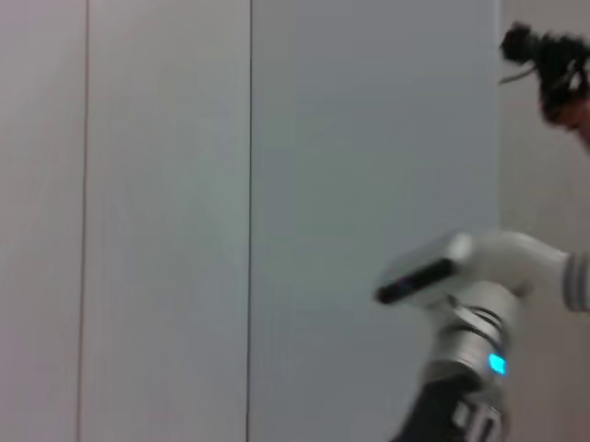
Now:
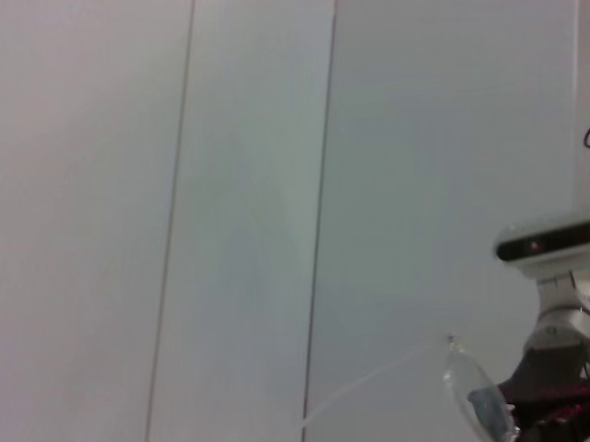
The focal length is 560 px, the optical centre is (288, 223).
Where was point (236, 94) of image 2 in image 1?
[150, 98]
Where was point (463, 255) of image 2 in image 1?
[397, 245]
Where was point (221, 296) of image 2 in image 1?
[150, 317]
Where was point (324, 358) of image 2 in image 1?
[266, 356]
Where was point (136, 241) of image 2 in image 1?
[46, 280]
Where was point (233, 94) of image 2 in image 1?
[146, 98]
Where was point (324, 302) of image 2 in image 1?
[262, 300]
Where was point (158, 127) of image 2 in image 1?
[60, 149]
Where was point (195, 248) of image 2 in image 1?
[117, 273]
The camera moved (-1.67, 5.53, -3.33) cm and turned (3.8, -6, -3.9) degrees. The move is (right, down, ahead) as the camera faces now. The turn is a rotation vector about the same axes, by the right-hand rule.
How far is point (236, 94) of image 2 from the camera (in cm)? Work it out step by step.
Match in image 1: (150, 98)
Lens distortion: small
With the camera's turn undone = (150, 98) rotated by (-3.8, 6, 3.9) degrees = (219, 132)
Disparity in y = 132 - 94 = 38 px
Pixels from centre = 132 - 223 = -91 px
Depth = (focal length · move down - pixels from centre · move ahead) / disparity = (560 · 5.53 - (-91) · (-3.33)) / 38 = (3096.8 - 303.03) / 38 = 2793.77 / 38 = 73.5 cm
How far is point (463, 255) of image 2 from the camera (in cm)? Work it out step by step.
Match in image 1: (397, 245)
Lens distortion: small
With the camera's turn undone = (397, 245) rotated by (-3.8, 6, 3.9) degrees = (457, 293)
Disparity in y = 293 - 255 = 38 px
Pixels from centre = 293 - 223 = 70 px
Depth = (focal length · move down - pixels from centre · move ahead) / disparity = (560 · 5.53 - 70 · (-3.33)) / 38 = (3096.8 - (-233.1)) / 38 = 3329.9 / 38 = 87.6 cm
